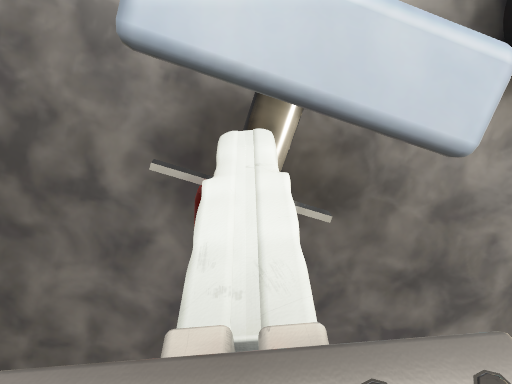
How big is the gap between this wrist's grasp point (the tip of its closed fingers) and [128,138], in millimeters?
177

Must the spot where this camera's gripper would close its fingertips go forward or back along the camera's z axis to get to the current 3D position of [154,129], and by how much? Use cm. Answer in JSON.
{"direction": "forward", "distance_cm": 14.8}

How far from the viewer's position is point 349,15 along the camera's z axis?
137 mm

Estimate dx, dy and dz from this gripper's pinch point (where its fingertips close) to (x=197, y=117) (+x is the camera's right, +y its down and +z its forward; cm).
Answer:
(-4.1, -3.9, 14.8)

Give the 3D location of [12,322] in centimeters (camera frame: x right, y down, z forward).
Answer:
(-20.7, 11.1, 35.2)

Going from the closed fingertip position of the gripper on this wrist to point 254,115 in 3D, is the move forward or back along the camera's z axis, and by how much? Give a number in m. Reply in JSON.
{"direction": "forward", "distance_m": 0.034}

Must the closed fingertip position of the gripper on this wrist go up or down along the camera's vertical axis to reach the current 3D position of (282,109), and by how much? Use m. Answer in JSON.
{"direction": "up", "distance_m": 0.022}

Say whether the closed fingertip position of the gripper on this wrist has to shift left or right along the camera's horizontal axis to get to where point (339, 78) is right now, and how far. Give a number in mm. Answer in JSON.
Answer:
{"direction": "right", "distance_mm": 32}

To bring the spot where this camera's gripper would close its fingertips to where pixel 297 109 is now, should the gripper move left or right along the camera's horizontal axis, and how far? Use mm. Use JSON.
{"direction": "right", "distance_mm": 23}

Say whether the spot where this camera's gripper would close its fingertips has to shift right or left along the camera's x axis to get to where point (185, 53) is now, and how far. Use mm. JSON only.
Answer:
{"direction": "left", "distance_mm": 20}

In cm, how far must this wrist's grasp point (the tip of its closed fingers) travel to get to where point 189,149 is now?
16.2

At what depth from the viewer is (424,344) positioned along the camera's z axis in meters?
0.06

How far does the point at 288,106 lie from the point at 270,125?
0.040 feet

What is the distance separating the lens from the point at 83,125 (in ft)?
1.02

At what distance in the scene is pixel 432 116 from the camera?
149 mm

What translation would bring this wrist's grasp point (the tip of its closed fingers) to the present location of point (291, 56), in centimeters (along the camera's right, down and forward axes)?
(1.5, -2.8, -2.8)

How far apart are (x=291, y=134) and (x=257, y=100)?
2.3 centimetres

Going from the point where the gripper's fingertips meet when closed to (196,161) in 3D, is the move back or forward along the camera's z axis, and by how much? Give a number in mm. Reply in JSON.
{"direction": "forward", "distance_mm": 157}

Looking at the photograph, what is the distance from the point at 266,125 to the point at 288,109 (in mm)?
13

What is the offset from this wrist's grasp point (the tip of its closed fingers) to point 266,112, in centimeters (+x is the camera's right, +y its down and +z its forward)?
(0.8, -2.1, 3.0)
